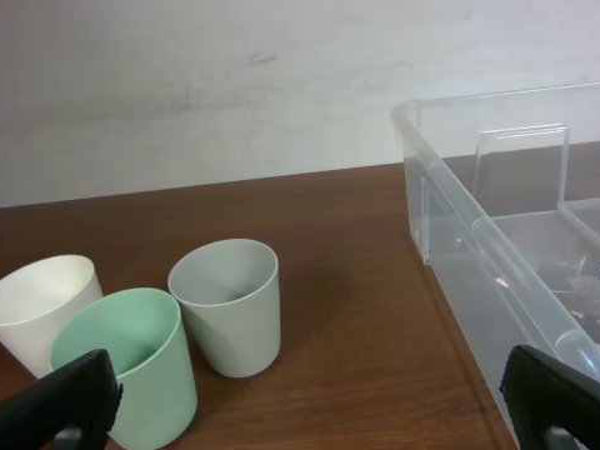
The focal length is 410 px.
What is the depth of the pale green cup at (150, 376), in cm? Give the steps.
True size ≈ 10.0 cm
Opposite edges: (89, 306), (189, 421)
Apparent size = √((189 − 89)² + (421 − 306)²) = 152 px
Distance = focal length × true size ÷ apparent size = 410 × 10.0 ÷ 152 = 27.0 cm
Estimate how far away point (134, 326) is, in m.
0.284
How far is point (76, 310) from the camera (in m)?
0.277
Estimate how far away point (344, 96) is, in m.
0.575
